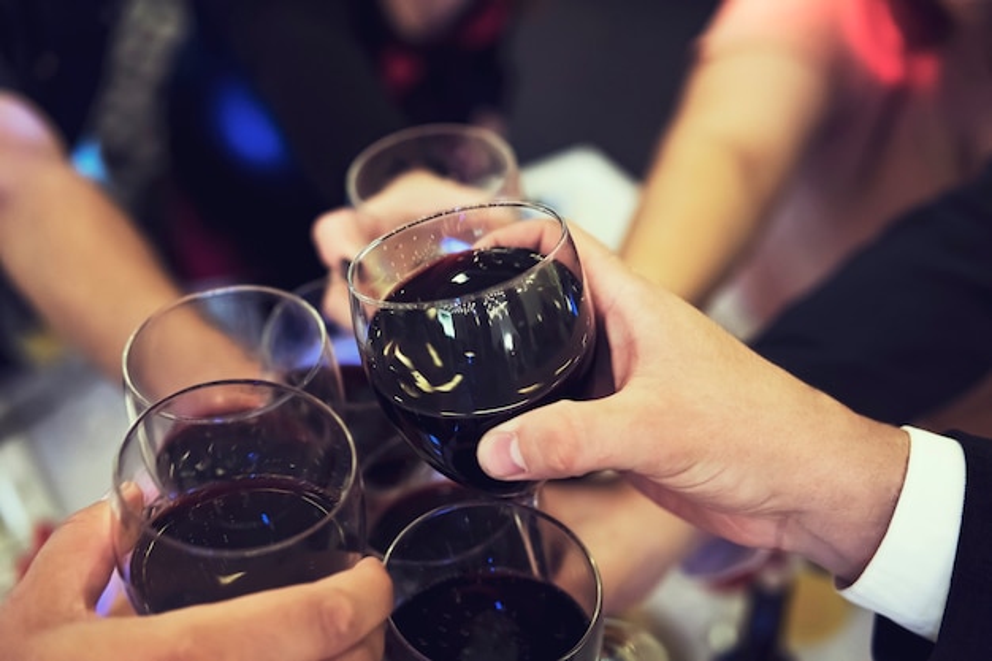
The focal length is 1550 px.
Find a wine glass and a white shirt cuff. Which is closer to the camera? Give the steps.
Wine glass: at (473, 328), depth ≈ 51.8 cm
White shirt cuff: at (918, 539), depth ≈ 59.0 cm
Comparison: 51.8 < 59.0
Closer to the camera: wine glass
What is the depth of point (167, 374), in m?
0.611
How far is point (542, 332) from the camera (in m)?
0.528
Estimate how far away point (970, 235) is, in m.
0.790
